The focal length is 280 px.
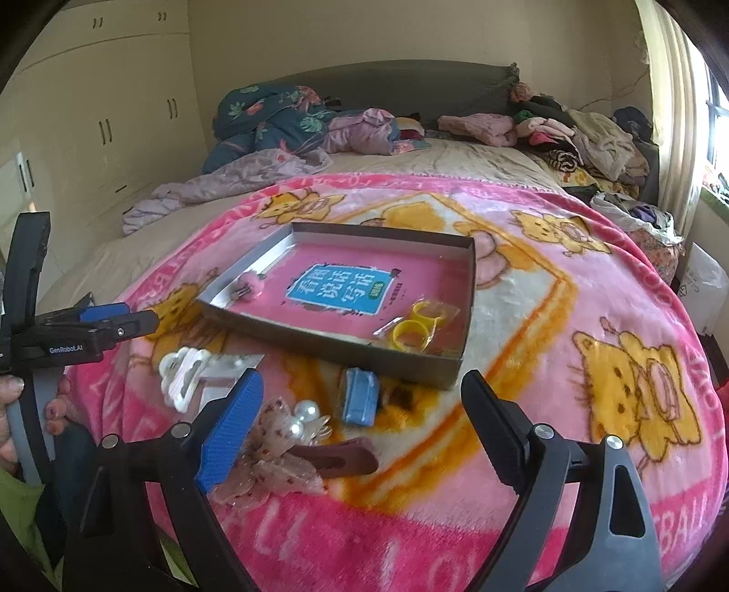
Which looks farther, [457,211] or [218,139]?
[218,139]

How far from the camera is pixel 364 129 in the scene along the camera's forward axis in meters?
1.154

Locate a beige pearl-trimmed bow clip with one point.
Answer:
(274, 451)

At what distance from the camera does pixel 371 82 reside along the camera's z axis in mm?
1616

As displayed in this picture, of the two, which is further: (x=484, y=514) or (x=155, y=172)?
(x=155, y=172)

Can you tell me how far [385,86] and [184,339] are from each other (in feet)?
6.905

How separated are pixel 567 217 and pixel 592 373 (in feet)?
1.518

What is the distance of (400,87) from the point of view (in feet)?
5.177

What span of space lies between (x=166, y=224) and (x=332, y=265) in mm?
783

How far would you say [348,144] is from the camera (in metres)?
1.243

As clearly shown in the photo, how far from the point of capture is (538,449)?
6.2cm

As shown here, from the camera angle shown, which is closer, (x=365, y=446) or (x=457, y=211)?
(x=365, y=446)

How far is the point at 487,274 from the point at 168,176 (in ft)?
9.126

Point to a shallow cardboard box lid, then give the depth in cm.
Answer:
(327, 348), 24.5 cm

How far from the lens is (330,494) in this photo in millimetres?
174

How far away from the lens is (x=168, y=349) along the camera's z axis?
11.43 inches

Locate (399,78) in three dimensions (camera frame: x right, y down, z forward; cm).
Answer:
(27.5, -160.2, 154.8)

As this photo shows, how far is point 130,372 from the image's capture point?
9.82 inches

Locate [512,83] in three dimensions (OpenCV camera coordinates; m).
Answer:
(1.062, -1.523, 1.307)
